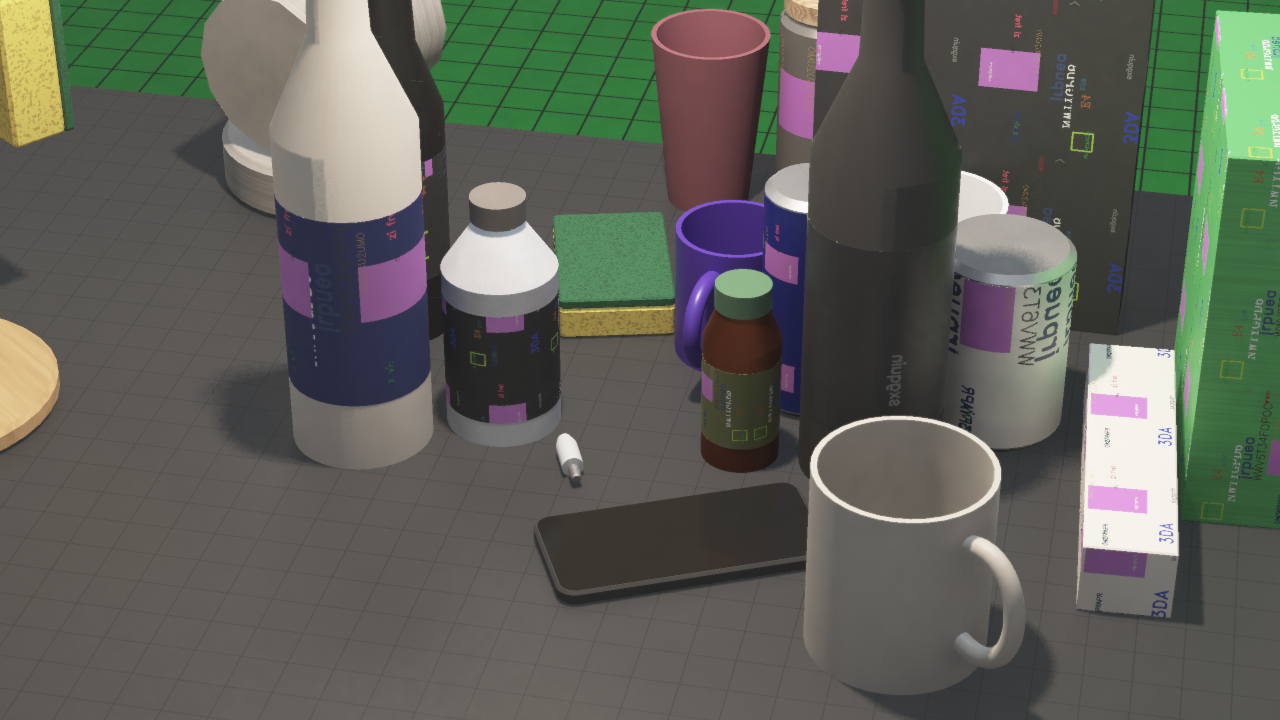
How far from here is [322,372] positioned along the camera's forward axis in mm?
1408

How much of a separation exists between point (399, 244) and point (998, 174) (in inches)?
14.03

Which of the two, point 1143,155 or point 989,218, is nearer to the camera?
point 989,218

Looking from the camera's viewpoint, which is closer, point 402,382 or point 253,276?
point 402,382

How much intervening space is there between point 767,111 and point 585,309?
6.245 feet

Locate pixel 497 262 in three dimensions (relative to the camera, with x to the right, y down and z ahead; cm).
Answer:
(-7.4, -5.1, 140.5)

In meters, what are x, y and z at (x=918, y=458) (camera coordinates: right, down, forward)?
(0.135, 0.048, 1.306)

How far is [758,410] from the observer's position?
1.415 metres

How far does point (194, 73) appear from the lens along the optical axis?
350.4 centimetres

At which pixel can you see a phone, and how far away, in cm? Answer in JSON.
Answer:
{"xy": [674, 542], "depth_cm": 136.6}

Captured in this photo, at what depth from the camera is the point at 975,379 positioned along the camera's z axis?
1.426 meters

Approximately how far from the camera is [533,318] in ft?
4.654

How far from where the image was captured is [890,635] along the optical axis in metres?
1.257

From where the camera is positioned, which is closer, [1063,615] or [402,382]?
[1063,615]

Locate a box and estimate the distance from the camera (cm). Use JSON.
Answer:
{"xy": [1128, 482], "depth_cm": 135.7}

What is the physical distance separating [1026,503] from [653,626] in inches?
8.75

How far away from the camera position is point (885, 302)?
1348 millimetres

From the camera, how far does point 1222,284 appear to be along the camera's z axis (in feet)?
4.331

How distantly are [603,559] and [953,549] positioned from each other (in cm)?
20.1
